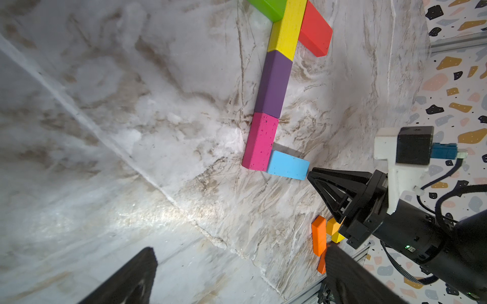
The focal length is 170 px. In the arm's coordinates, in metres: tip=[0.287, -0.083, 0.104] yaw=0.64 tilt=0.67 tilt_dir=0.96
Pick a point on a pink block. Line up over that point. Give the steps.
Pink block: pixel (259, 141)
Going straight down, the gripper lands at: (183, 191)
Offset right in the picture ≈ 0.083 m
Offset up in the picture ≈ 0.038 m
Picture right, in the arm's axes = (cos(yaw), sin(yaw)) = (cos(0.64), sin(0.64)) = (0.802, 0.597)
Picture up, in the arm's axes = (-sin(yaw), cos(yaw)) = (-0.597, 0.802)
Move = offset right * picture right + offset up * picture up = 0.083 * (0.802, 0.597) + 0.038 * (-0.597, 0.802) = (0.044, 0.080) m
Target = tip + move = (0.287, -0.083) + (0.044, 0.080) = (0.331, -0.003) m
Distance to move = sqrt(0.044^2 + 0.080^2) = 0.091 m
Already lined up (within 0.02 m)? 0.091 >= 0.02, so no
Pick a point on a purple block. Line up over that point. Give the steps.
Purple block: pixel (278, 64)
Going straight down, the gripper lands at: (183, 191)
Offset right in the picture ≈ 0.106 m
Offset up in the picture ≈ 0.113 m
Picture right, in the arm's axes = (cos(yaw), sin(yaw)) = (cos(0.64), sin(0.64)) = (0.802, 0.597)
Picture up, in the arm's axes = (-sin(yaw), cos(yaw)) = (-0.597, 0.802)
Move = offset right * picture right + offset up * picture up = 0.106 * (0.802, 0.597) + 0.113 * (-0.597, 0.802) = (0.018, 0.154) m
Target = tip + move = (0.287, -0.083) + (0.018, 0.154) = (0.305, 0.071) m
Distance to move = sqrt(0.018^2 + 0.154^2) = 0.155 m
Already lined up (within 0.02 m)? 0.155 >= 0.02, so no
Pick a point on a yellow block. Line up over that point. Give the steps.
Yellow block: pixel (284, 34)
Going straight down, the gripper lands at: (183, 191)
Offset right in the picture ≈ 0.113 m
Offset up in the picture ≈ 0.142 m
Picture right, in the arm's axes = (cos(yaw), sin(yaw)) = (cos(0.64), sin(0.64)) = (0.802, 0.597)
Picture up, in the arm's axes = (-sin(yaw), cos(yaw)) = (-0.597, 0.802)
Move = offset right * picture right + offset up * picture up = 0.113 * (0.802, 0.597) + 0.142 * (-0.597, 0.802) = (0.006, 0.181) m
Target = tip + move = (0.287, -0.083) + (0.006, 0.181) = (0.293, 0.098) m
Distance to move = sqrt(0.006^2 + 0.181^2) = 0.181 m
Already lined up (within 0.02 m)? 0.181 >= 0.02, so no
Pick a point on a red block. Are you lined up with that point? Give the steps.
Red block: pixel (317, 32)
Going straight down, the gripper lands at: (183, 191)
Offset right in the picture ≈ 0.168 m
Offset up in the picture ≈ 0.154 m
Picture right, in the arm's axes = (cos(yaw), sin(yaw)) = (cos(0.64), sin(0.64)) = (0.802, 0.597)
Picture up, in the arm's axes = (-sin(yaw), cos(yaw)) = (-0.597, 0.802)
Move = offset right * picture right + offset up * picture up = 0.168 * (0.802, 0.597) + 0.154 * (-0.597, 0.802) = (0.043, 0.224) m
Target = tip + move = (0.287, -0.083) + (0.043, 0.224) = (0.330, 0.141) m
Distance to move = sqrt(0.043^2 + 0.224^2) = 0.228 m
Lined up (within 0.02 m)? 0.228 >= 0.02, so no
